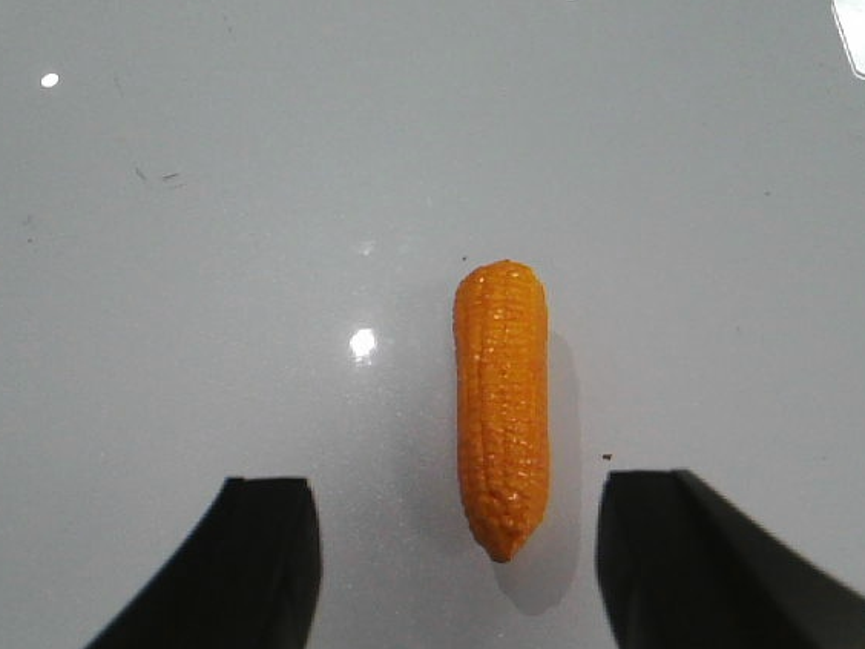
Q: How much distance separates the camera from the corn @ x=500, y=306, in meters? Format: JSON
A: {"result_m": 0.339}
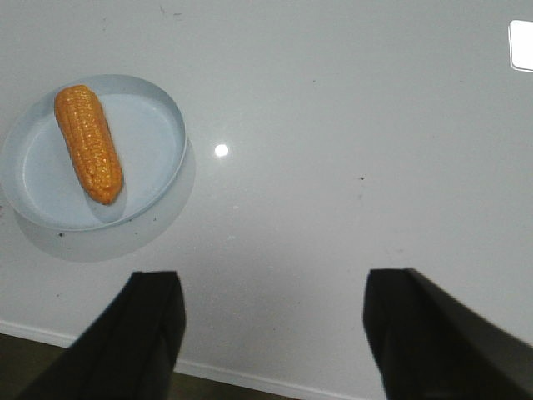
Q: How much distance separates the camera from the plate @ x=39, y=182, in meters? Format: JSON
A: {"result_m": 0.417}
